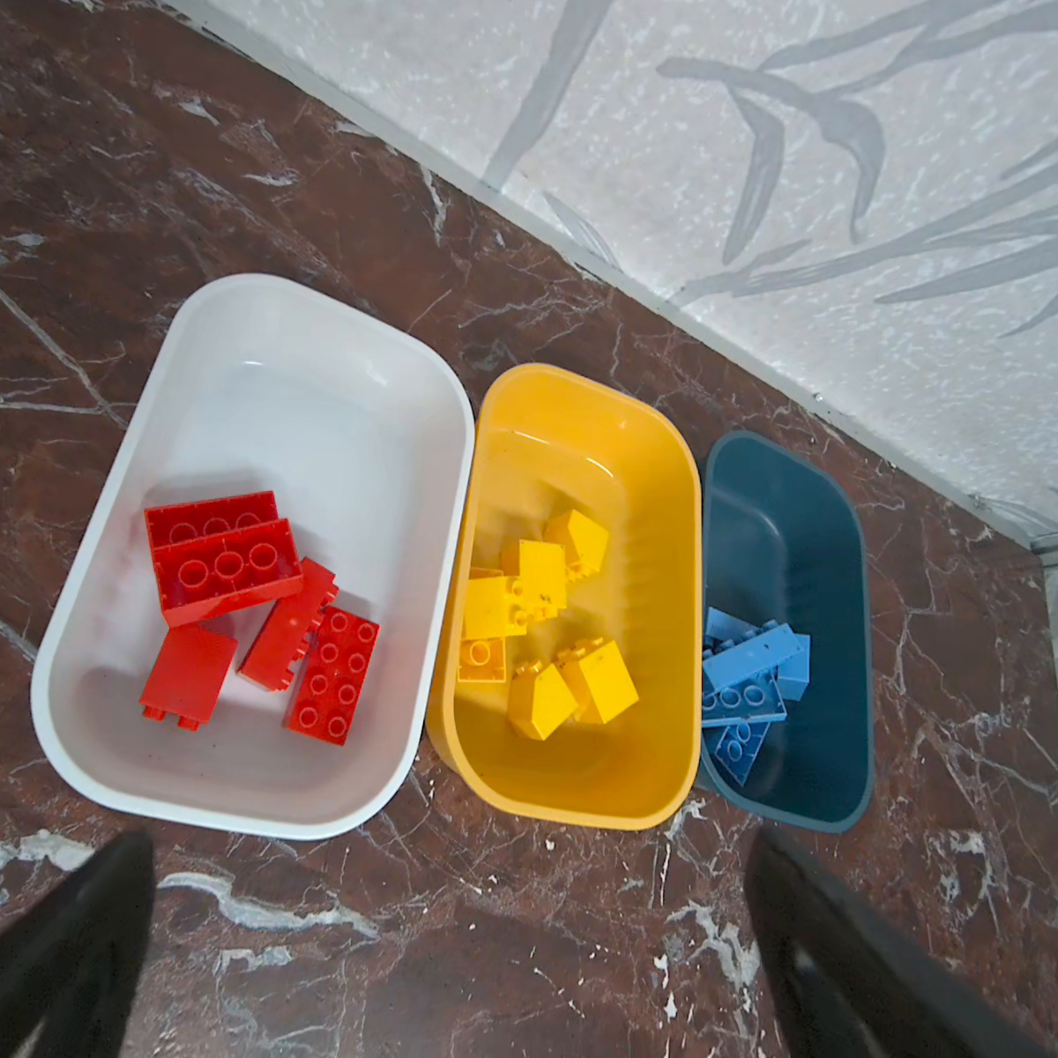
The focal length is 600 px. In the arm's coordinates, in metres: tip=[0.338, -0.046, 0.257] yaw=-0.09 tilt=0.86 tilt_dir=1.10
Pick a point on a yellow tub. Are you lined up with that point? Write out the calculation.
Yellow tub: at (571, 446)
Spot straight below the gripper: (251, 779)
Error right in the picture ≈ 0.201 m
Error up in the picture ≈ 0.205 m
Picture right, in the arm's axes = (cos(yaw), sin(yaw)) = (cos(-0.09), sin(-0.09)) = (0.996, -0.090)
Picture up, in the arm's axes = (-sin(yaw), cos(yaw)) = (0.090, 0.996)
Move = error right · picture right + error up · picture up = 0.201 · (0.996, -0.090) + 0.205 · (0.090, 0.996) = (0.219, 0.186) m
Target = tip + move = (0.338, -0.046) + (0.219, 0.186) = (0.557, 0.140) m
Distance to move = √(0.219² + 0.186²) = 0.287 m
Lined up (within 0.02 m)? 0.287 ≥ 0.02, so no
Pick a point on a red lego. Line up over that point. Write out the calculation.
Red lego: at (324, 703)
Spot straight below the gripper: (251, 779)
Error right in the picture ≈ 0.033 m
Error up in the picture ≈ 0.035 m
Picture right, in the arm's axes = (cos(yaw), sin(yaw)) = (cos(-0.09), sin(-0.09)) = (0.996, -0.090)
Picture up, in the arm's axes = (-sin(yaw), cos(yaw)) = (0.090, 0.996)
Move = error right · picture right + error up · picture up = 0.033 · (0.996, -0.090) + 0.035 · (0.090, 0.996) = (0.036, 0.032) m
Target = tip + move = (0.338, -0.046) + (0.036, 0.032) = (0.374, -0.014) m
Distance to move = √(0.036² + 0.032²) = 0.048 m
Already lined up (within 0.02 m)? 0.048 ≥ 0.02, so no
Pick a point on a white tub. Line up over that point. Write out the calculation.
White tub: at (301, 402)
Spot straight below the gripper: (251, 779)
Error right in the picture ≈ 0.011 m
Error up in the picture ≈ 0.202 m
Picture right, in the arm's axes = (cos(yaw), sin(yaw)) = (cos(-0.09), sin(-0.09)) = (0.996, -0.090)
Picture up, in the arm's axes = (-sin(yaw), cos(yaw)) = (0.090, 0.996)
Move = error right · picture right + error up · picture up = 0.011 · (0.996, -0.090) + 0.202 · (0.090, 0.996) = (0.029, 0.200) m
Target = tip + move = (0.338, -0.046) + (0.029, 0.200) = (0.367, 0.154) m
Distance to move = √(0.029² + 0.200²) = 0.202 m
Already lined up (within 0.02 m)? 0.202 ≥ 0.02, so no
